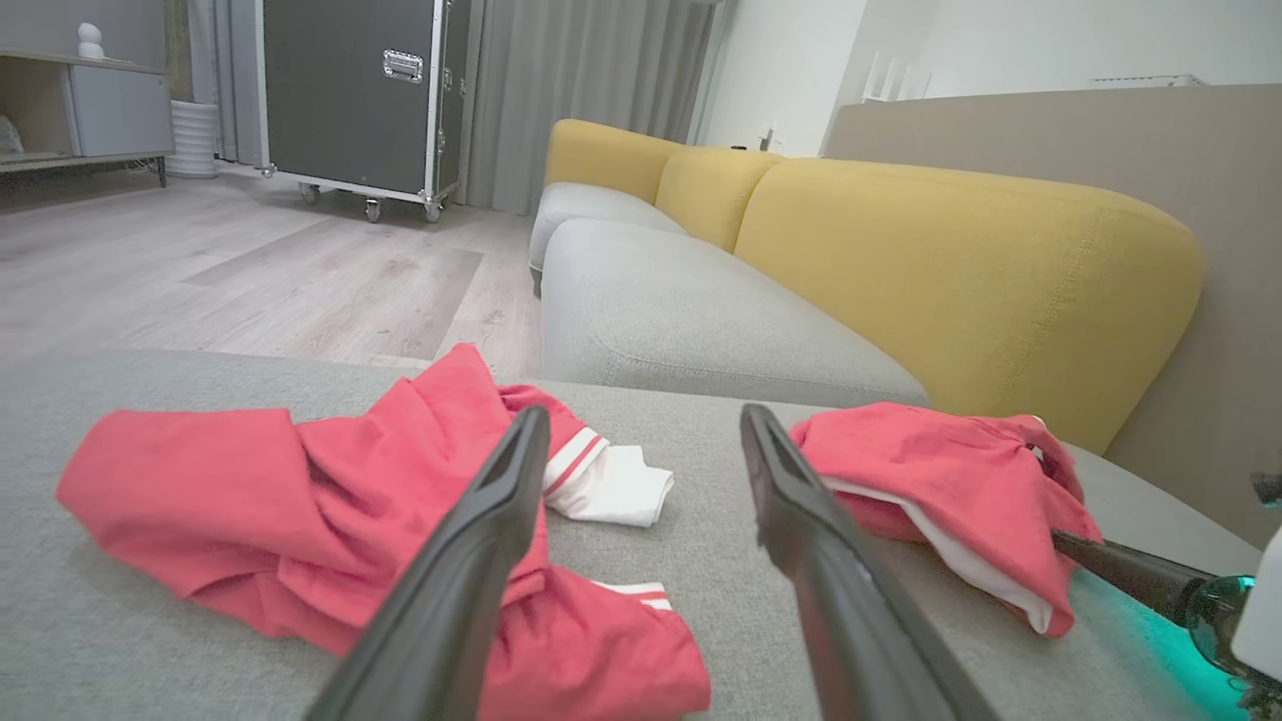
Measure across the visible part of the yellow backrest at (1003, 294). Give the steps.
Physical size ≈ 108.9 cm
Endpoints: (742, 224), (1176, 341)
Size in the image = √((1176 - 742)² + (341 - 224)²) = 449 px
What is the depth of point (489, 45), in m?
2.935
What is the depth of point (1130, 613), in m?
0.275
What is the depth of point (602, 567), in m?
0.227
